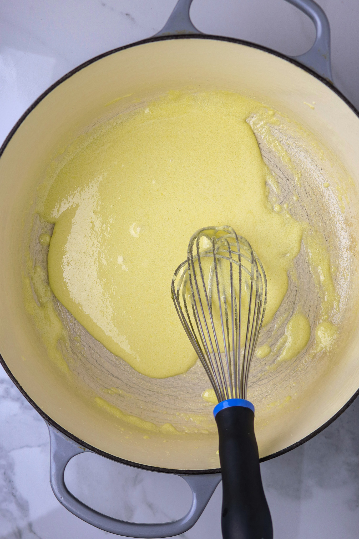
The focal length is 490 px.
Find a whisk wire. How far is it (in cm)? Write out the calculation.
Location: (221, 305)
Edge pixels: (215, 227), (229, 397)
Size in pixels = √((229 - 215)² + (397 - 227)²) = 171 px
True size ≈ 12.8 cm
Distance = focal length × true size / size in pixels = 490 × 12.8 / 171 = 36.7 cm
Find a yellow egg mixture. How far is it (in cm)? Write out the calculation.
Location: (157, 218)
Edge pixels: (108, 347), (220, 93)
Size in pixels = √((220 - 108)² + (347 - 93)²) = 278 px
True size ≈ 21.0 cm
Distance = focal length × true size / size in pixels = 490 × 21.0 / 278 = 37.0 cm
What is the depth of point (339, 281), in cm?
37.9
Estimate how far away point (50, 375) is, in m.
0.357
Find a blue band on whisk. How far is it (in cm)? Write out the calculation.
Location: (232, 403)
Edge pixels: (214, 407), (251, 403)
Size in pixels = √((251 - 214)² + (407 - 403)²) = 37 px
True size ≈ 2.2 cm
Distance = focal length × true size / size in pixels = 490 × 2.2 / 37 = 29.1 cm
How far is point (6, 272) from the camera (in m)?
0.348
